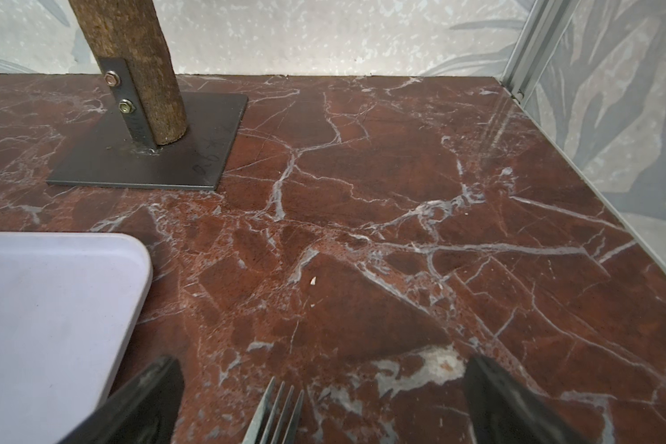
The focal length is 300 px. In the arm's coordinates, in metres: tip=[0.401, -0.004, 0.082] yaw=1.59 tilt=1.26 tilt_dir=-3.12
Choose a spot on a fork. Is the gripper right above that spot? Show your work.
Fork: at (261, 424)
Spot straight below the gripper: (323, 422)
Offset right in the image ~ -0.030 m
Offset up in the image ~ -0.001 m
Image right, in the arm's axes = (cos(yaw), sin(yaw)) = (cos(1.59), sin(1.59)) = (-0.019, 1.000)
Image up, in the arm's axes = (-sin(yaw), cos(yaw)) = (-1.000, -0.019)
Move = offset right * image right + offset up * image up = -0.030 * (-0.019, 1.000) + (-0.001) * (-1.000, -0.019) = (0.002, -0.030) m
Target = tip + move = (0.401, -0.004) + (0.002, -0.030) = (0.403, -0.034) m
Length of the move = sqrt(0.002**2 + (-0.030)**2) = 0.030 m
Lined up (within 0.02 m)? 0.030 >= 0.02, so no
